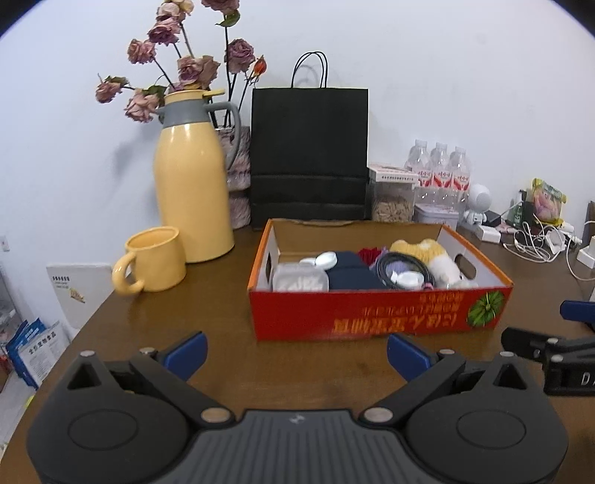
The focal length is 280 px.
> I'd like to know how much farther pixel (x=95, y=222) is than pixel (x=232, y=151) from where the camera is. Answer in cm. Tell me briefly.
29.6 cm, approximately.
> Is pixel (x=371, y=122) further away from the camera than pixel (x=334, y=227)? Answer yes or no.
yes
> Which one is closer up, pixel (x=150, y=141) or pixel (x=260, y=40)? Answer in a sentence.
Pixel (x=260, y=40) is the nearer one.
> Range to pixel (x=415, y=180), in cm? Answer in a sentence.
I'd estimate 52.1 cm.
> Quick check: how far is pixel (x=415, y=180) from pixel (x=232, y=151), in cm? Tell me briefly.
Estimated: 37.1 cm.
